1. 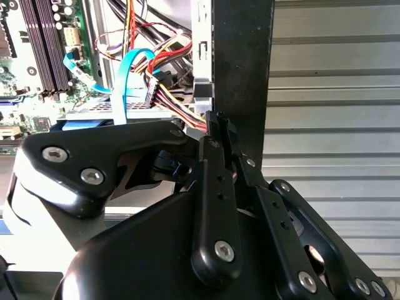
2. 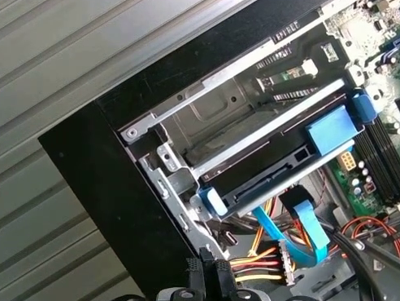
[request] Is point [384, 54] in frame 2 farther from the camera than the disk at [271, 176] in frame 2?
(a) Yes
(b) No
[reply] (a) Yes
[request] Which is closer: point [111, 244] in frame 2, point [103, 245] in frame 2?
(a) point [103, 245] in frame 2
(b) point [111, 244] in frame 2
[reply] (b) point [111, 244] in frame 2
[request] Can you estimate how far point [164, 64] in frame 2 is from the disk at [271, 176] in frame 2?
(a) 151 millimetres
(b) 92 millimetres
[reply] (b) 92 millimetres
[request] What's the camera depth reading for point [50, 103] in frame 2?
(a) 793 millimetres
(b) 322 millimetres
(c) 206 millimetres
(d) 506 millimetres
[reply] (b) 322 millimetres
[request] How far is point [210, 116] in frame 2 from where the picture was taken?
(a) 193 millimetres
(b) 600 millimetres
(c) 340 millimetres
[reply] (c) 340 millimetres
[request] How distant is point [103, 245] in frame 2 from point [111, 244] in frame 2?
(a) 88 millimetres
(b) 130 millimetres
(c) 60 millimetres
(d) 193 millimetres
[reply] (d) 193 millimetres
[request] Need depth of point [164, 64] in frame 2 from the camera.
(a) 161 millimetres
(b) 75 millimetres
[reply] (a) 161 millimetres
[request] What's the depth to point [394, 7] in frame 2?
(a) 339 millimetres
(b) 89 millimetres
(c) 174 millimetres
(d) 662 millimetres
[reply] (a) 339 millimetres
